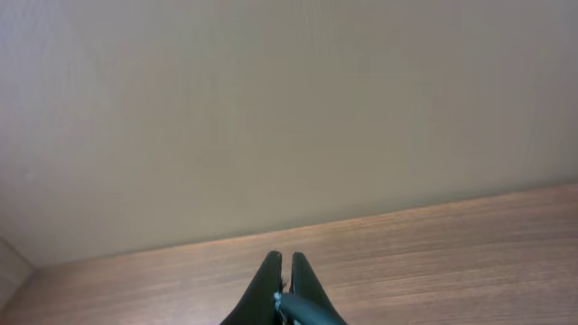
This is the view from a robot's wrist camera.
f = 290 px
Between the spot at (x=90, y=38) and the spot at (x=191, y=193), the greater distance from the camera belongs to the spot at (x=191, y=193).
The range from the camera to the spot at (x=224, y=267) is 0.549 m.
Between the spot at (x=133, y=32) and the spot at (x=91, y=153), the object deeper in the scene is the spot at (x=91, y=153).
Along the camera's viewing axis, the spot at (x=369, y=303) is 0.424 m out.
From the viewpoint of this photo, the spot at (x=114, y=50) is 0.411 m away.
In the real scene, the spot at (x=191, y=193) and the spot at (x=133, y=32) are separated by 0.289 m, point to point.
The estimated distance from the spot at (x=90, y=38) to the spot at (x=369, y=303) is 0.546 m.
